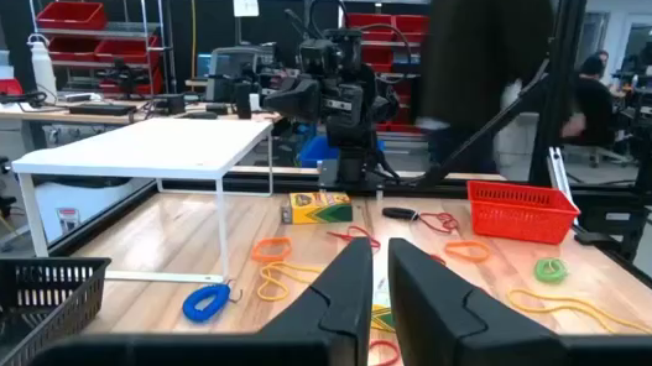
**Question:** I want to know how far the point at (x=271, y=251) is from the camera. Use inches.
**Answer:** roughly 21.2 in

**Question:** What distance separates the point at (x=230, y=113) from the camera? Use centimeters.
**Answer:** roughly 210.4 cm

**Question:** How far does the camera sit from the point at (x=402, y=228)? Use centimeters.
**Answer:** roughly 61.9 cm

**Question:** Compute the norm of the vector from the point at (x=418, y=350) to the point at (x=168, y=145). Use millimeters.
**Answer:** roughly 501 mm

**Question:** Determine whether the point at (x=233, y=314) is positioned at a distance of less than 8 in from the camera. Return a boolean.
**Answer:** false

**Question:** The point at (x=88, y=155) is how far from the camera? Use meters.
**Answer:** roughly 0.465 m

